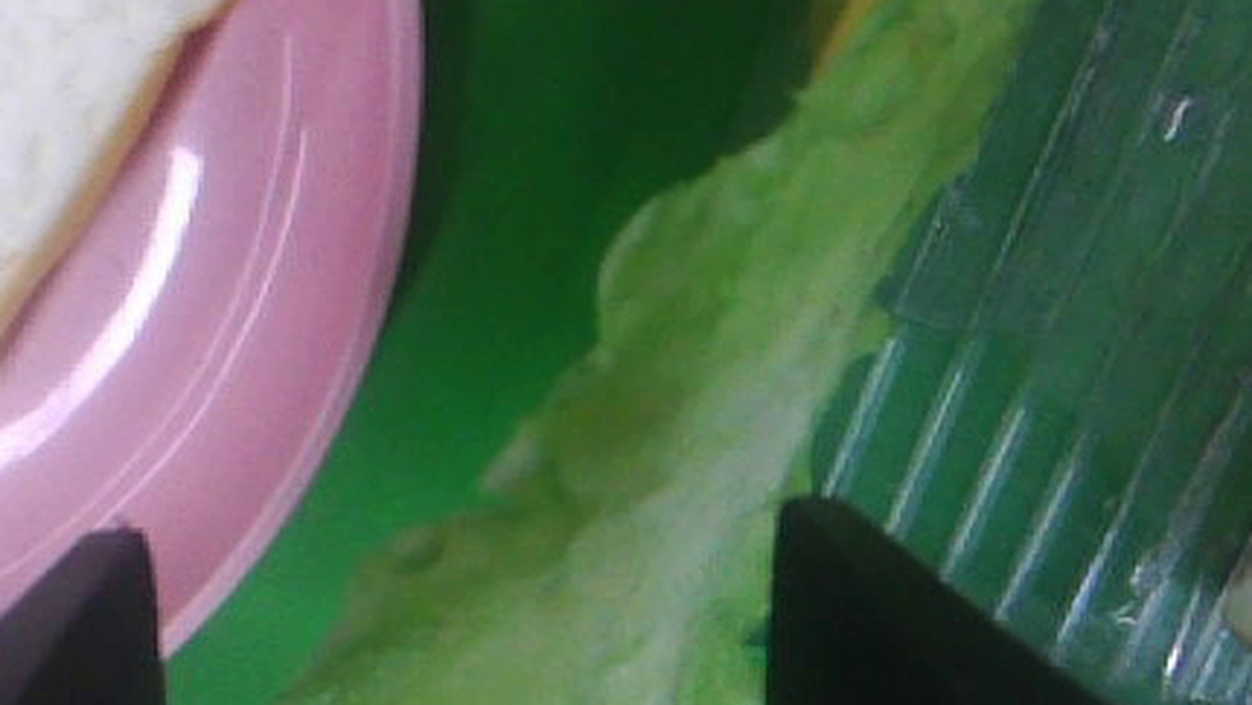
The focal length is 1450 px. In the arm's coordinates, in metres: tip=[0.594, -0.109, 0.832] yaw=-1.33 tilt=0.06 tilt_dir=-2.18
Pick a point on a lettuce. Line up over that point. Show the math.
Lettuce: at (676, 557)
Spot straight below the gripper: (445, 617)
Error right in the image ≈ 0.025 m
Error up in the image ≈ -0.010 m, ignoring height (the point only appears above the landing spot because of the viewpoint)
Image right, in the arm's axes = (cos(yaw), sin(yaw)) = (cos(-1.33), sin(-1.33)) = (0.238, -0.971)
Image up, in the arm's axes = (-sin(yaw), cos(yaw)) = (0.971, 0.238)
Move = error right × image right + error up × image up = 0.025 × (0.238, -0.971) + (-0.010) × (0.971, 0.238) = (-0.004, -0.027) m
Target = tip + move = (0.594, -0.109) + (-0.004, -0.027) = (0.590, -0.136) m
Length of the move = √((-0.004)² + (-0.027)²) = 0.027 m
Lined up before moving (within 0.02 m)? 0.027 ≥ 0.02, so no
